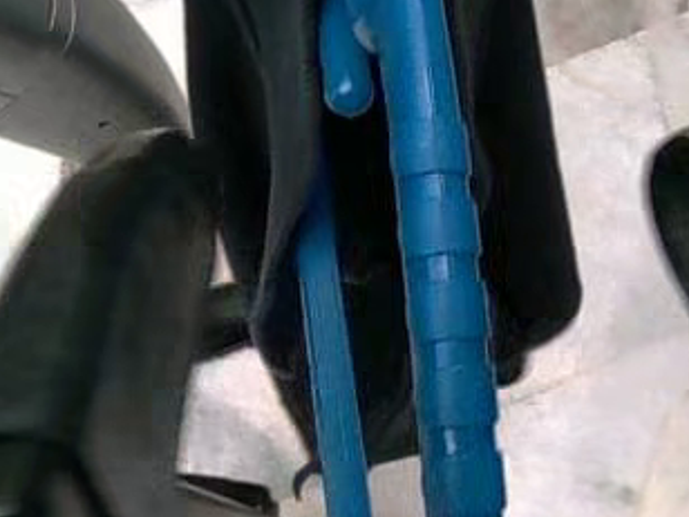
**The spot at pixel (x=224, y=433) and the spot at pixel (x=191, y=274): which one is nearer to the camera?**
the spot at pixel (x=191, y=274)

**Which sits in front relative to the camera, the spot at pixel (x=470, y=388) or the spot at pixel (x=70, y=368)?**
the spot at pixel (x=70, y=368)

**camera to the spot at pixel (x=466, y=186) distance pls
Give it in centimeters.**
10.8 cm

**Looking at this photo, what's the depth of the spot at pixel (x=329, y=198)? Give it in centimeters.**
12.9 cm

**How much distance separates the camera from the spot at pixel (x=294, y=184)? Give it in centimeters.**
12.2 cm

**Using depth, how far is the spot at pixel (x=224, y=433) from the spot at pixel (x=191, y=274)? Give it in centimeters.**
70.2 cm

